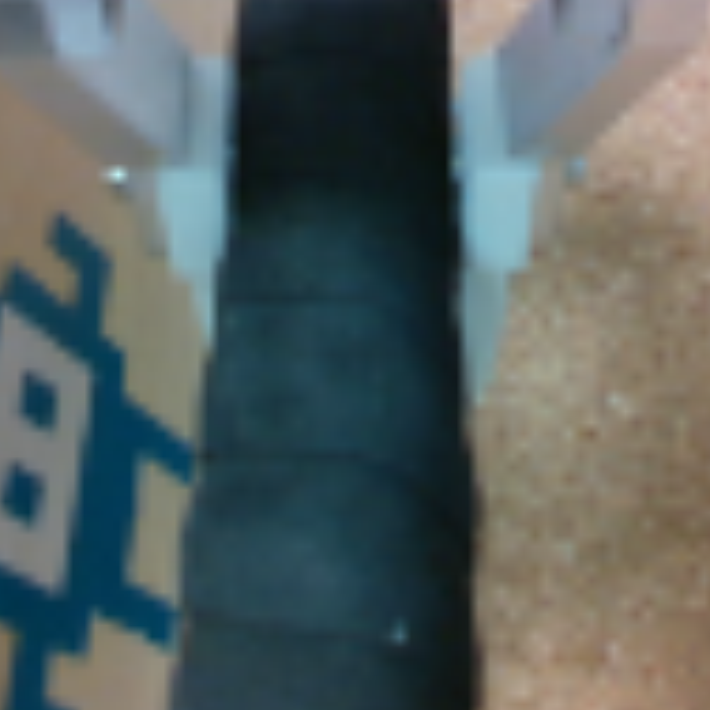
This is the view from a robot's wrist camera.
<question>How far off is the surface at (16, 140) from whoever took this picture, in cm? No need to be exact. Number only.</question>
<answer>21</answer>
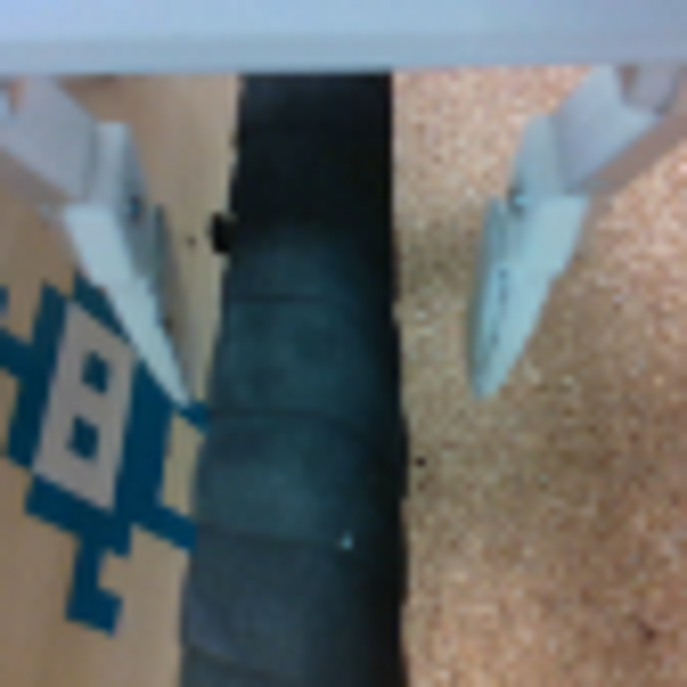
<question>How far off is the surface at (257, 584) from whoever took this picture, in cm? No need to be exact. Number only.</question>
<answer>11</answer>
